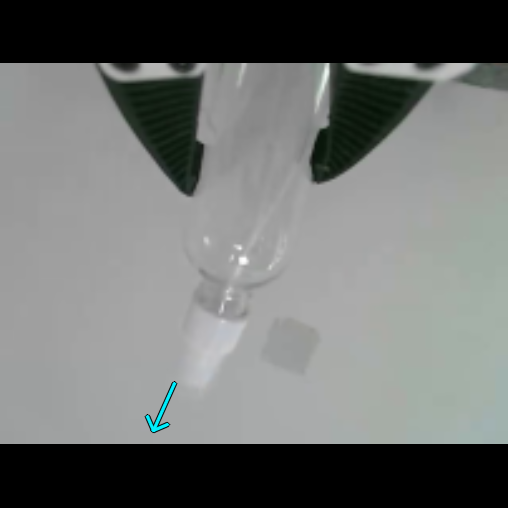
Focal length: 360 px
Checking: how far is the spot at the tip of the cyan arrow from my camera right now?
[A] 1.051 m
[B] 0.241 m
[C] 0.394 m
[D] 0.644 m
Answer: C
